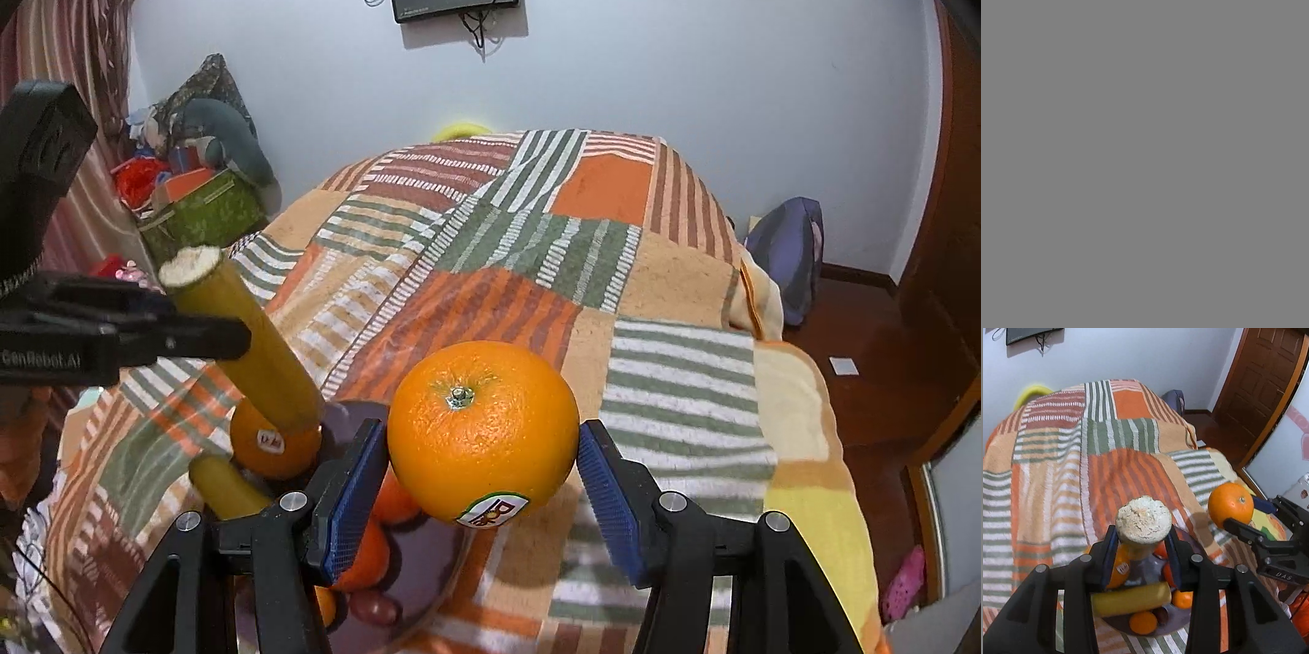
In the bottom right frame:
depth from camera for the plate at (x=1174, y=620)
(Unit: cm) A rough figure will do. around 16 centimeters
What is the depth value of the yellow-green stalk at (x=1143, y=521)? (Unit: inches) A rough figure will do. around 4 inches
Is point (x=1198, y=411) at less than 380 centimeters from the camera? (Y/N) Y
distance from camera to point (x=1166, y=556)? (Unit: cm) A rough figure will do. around 21 centimeters
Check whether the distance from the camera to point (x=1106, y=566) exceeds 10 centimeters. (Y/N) N
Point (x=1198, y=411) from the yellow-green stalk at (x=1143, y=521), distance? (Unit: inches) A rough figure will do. around 87 inches
